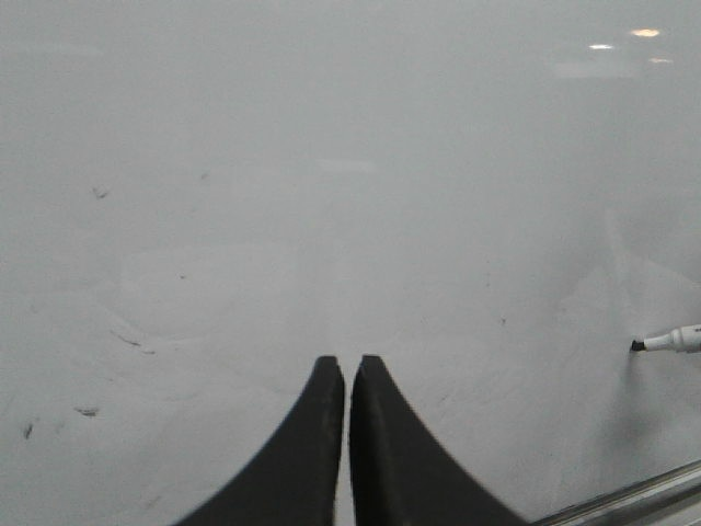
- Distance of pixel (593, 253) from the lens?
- 27.1 cm
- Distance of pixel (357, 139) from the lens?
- 19.8 cm
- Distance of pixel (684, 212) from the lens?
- 29.5 cm
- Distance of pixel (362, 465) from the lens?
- 9.1 cm
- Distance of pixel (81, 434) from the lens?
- 18.3 cm
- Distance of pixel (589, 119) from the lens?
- 24.6 cm
